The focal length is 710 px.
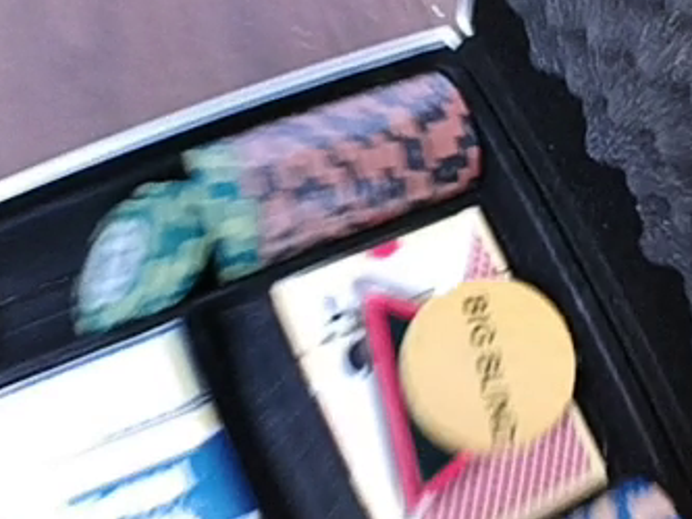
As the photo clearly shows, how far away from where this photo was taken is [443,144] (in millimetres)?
200

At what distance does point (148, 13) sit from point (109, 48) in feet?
0.071

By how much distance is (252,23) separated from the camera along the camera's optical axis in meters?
0.257

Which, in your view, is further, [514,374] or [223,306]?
[223,306]

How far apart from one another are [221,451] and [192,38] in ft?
0.503

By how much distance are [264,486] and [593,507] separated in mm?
92

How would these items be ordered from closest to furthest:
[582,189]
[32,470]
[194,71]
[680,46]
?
1. [680,46]
2. [32,470]
3. [582,189]
4. [194,71]

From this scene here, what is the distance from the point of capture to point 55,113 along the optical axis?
238 millimetres

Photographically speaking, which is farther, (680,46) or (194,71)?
(194,71)

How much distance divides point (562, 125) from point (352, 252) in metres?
0.074

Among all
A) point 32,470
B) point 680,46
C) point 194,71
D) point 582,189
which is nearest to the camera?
point 680,46

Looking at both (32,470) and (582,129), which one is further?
(582,129)

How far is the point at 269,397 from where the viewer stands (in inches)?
8.14

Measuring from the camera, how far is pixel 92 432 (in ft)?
0.588

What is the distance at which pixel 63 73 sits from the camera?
0.798 ft

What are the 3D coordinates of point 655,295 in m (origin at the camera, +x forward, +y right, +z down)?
(0.188, 0.088, 0.011)

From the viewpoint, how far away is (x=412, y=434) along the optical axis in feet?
0.593

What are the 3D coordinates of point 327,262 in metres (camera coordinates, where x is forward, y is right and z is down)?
(0.203, -0.005, 0.001)

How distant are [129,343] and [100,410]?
0.80 inches

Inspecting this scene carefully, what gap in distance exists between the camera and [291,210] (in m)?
0.191

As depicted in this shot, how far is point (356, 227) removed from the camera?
8.06 inches

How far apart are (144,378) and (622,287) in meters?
0.136

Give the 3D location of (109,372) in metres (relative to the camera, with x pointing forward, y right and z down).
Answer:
(0.185, -0.065, 0.031)
